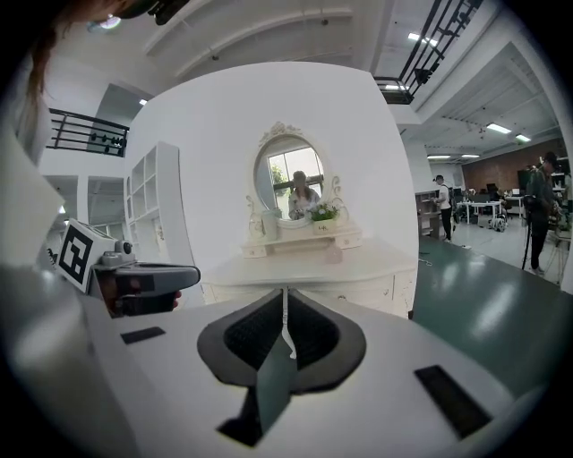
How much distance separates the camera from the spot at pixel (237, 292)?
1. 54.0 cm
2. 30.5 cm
1.
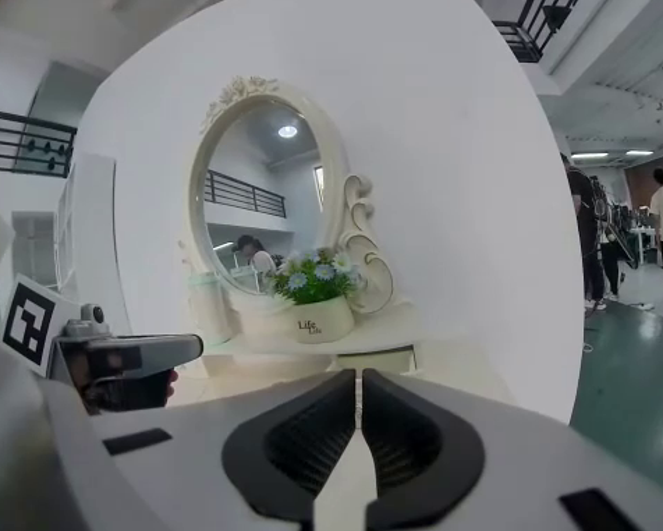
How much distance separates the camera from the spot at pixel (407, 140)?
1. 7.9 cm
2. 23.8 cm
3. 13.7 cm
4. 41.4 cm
4.
